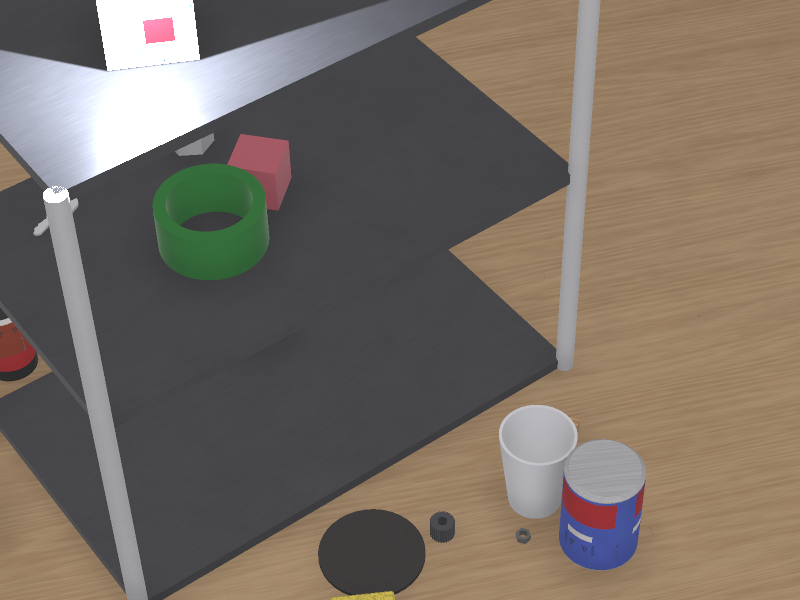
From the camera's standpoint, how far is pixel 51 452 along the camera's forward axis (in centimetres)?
184.0

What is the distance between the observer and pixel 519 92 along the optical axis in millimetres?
2227

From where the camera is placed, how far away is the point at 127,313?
161.6 centimetres

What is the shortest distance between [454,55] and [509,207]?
616 mm

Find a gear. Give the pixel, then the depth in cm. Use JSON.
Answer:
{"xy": [442, 526], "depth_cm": 176.2}

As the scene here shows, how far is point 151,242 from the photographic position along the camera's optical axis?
1676 millimetres

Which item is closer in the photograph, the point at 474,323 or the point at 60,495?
the point at 60,495

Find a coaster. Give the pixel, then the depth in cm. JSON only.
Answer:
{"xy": [371, 552], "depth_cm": 176.0}

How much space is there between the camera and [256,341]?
5.218ft

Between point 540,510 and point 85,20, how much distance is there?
640 millimetres

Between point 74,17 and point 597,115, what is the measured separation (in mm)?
860

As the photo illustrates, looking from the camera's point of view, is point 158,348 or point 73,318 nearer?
point 73,318

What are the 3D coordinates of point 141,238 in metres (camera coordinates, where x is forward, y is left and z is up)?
(1.680, 0.231, 0.055)

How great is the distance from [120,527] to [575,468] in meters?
0.41

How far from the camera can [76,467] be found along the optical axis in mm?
1827

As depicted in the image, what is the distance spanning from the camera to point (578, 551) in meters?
1.73

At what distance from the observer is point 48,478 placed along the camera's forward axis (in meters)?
1.82

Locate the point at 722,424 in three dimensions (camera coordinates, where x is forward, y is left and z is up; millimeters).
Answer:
(1867, -321, -124)

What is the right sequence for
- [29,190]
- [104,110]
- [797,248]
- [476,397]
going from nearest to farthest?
[104,110] → [29,190] → [476,397] → [797,248]
